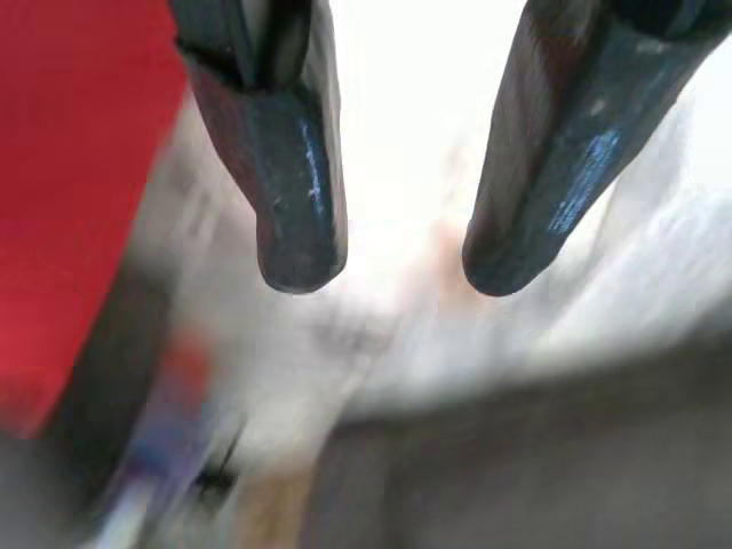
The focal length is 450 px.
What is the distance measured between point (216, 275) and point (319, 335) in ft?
0.854

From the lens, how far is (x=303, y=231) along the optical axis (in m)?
0.072

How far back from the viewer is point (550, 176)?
2.40 inches

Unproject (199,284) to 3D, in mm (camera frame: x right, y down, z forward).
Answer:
(-348, 9, 922)

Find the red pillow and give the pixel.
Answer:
(70,173)

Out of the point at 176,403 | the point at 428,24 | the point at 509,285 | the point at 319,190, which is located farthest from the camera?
the point at 176,403

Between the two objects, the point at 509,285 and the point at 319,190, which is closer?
the point at 319,190

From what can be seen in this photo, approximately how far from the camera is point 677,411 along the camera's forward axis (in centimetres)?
83.0

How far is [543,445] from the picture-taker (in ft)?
2.795

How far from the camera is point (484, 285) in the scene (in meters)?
0.097

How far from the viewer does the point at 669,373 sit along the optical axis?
0.893 metres

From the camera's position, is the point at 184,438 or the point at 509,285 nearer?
the point at 509,285

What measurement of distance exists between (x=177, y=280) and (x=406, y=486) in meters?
0.591

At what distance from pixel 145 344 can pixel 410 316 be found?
52.0 cm

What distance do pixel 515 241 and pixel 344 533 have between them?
934 millimetres

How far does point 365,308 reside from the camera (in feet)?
3.184

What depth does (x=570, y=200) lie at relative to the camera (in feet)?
0.209

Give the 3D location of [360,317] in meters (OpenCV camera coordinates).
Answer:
(-0.018, 0.082, 0.985)
